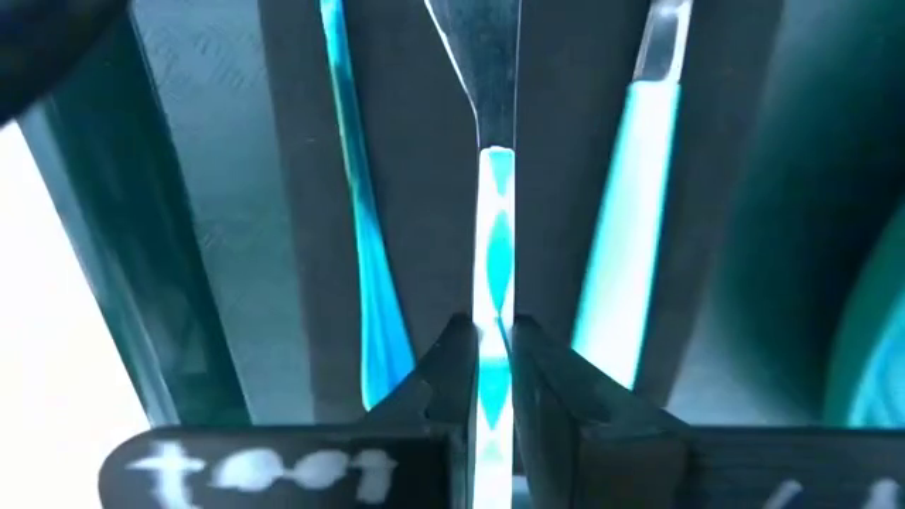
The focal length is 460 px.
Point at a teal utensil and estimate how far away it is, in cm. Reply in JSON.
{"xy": [608, 337], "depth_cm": 14.3}
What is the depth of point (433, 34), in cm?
11.1
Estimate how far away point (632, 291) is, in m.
0.14
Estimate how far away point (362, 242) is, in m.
0.14
